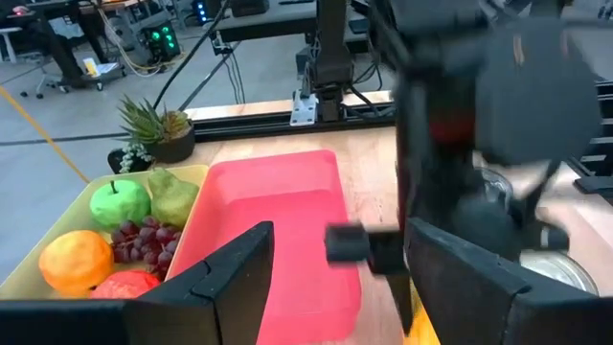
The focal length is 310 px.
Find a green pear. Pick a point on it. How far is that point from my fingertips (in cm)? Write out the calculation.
Where the fingertips would meet: at (337, 230), depth ~ 11.0 cm
Green pear: at (173, 192), depth ~ 42.1 cm
Ahead = object depth - fingertip depth = 42.1 - 11.0 = 31.1 cm
Right of the fingertips ~ -19.4 cm
Down from the fingertips ~ 0.3 cm
Total distance = sqrt(ahead**2 + right**2 + down**2) = sqrt(31.1**2 + (-19.4)**2 + 0.3**2) = 36.7 cm
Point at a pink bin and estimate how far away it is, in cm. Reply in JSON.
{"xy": [282, 190], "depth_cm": 46.4}
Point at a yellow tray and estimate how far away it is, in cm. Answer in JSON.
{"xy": [24, 286], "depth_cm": 35.6}
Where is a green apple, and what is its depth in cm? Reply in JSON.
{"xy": [120, 201], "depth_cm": 41.9}
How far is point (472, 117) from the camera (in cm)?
17.2
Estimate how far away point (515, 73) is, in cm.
14.3
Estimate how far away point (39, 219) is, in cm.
191.4
